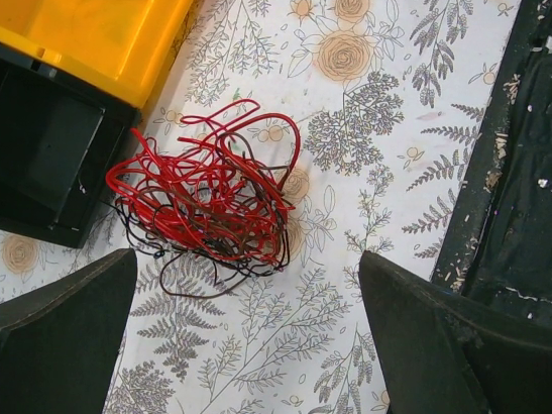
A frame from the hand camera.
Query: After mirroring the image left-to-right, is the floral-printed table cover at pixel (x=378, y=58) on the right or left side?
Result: left
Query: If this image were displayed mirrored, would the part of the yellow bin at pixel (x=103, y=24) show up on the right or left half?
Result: right
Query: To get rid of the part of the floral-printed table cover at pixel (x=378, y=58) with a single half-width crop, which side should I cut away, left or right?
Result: right
